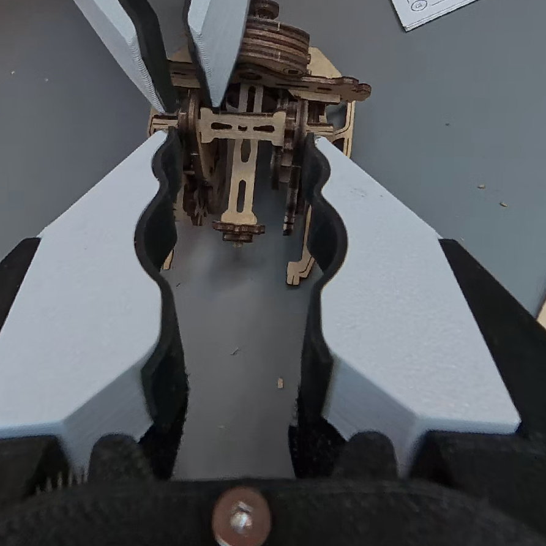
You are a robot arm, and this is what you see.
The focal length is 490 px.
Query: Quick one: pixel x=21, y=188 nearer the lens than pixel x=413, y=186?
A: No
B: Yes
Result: A
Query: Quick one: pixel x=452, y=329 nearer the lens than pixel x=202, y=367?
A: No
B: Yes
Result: B
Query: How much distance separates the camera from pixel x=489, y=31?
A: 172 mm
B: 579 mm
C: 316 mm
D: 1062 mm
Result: A
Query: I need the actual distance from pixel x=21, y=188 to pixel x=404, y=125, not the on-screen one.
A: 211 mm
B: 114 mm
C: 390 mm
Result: A
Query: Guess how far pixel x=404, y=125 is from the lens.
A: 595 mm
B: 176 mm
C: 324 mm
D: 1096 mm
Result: B
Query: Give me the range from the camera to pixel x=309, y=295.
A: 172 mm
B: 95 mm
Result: A
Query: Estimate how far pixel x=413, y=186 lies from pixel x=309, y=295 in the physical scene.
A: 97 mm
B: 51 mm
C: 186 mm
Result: B
